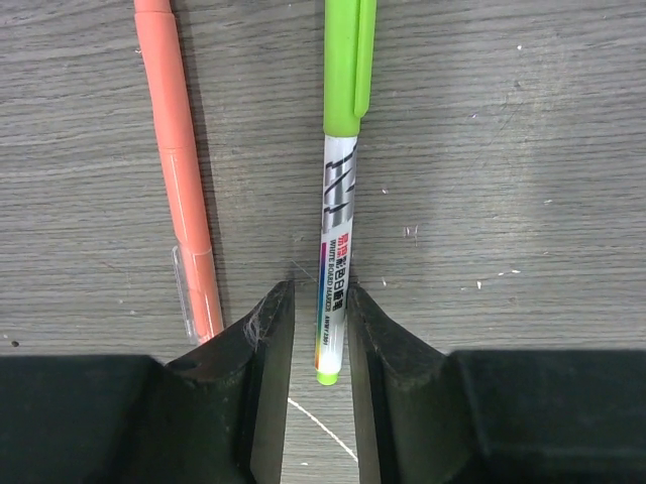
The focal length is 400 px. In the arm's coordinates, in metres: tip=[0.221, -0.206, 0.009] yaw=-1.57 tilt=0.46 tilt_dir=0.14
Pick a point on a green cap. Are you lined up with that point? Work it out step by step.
Green cap: at (348, 17)
Where the gripper would land: (317, 288)
Gap right in the picture ≈ 0.008 m
Gap up in the picture ≈ 0.089 m
Picture right, in the arm's axes = (cos(yaw), sin(yaw)) = (cos(-1.57), sin(-1.57)) = (0.001, -1.000)
Picture up, in the arm's axes = (-sin(yaw), cos(yaw)) = (1.000, 0.001)
Move = gap right × picture right + gap up × picture up = 0.008 × (0.001, -1.000) + 0.089 × (1.000, 0.001) = (0.089, -0.008) m
Goal = tip + move = (0.221, -0.206) + (0.089, -0.008) = (0.310, -0.214) m
Distance to move = √(0.089² + (-0.008)²) = 0.089 m
Lined up (within 0.02 m)? 0.089 ≥ 0.02, so no
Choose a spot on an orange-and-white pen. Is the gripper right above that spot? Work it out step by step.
Orange-and-white pen: at (153, 15)
Where the gripper would land: (317, 288)
Gap right in the picture ≈ -0.045 m
Gap up in the picture ≈ 0.090 m
Picture right, in the arm's axes = (cos(yaw), sin(yaw)) = (cos(-1.57), sin(-1.57)) = (0.001, -1.000)
Picture up, in the arm's axes = (-sin(yaw), cos(yaw)) = (1.000, 0.001)
Move = gap right × picture right + gap up × picture up = -0.045 × (0.001, -1.000) + 0.090 × (1.000, 0.001) = (0.090, 0.045) m
Goal = tip + move = (0.221, -0.206) + (0.090, 0.045) = (0.311, -0.161) m
Distance to move = √(0.090² + 0.045²) = 0.101 m
Lined up (within 0.02 m)? 0.101 ≥ 0.02, so no
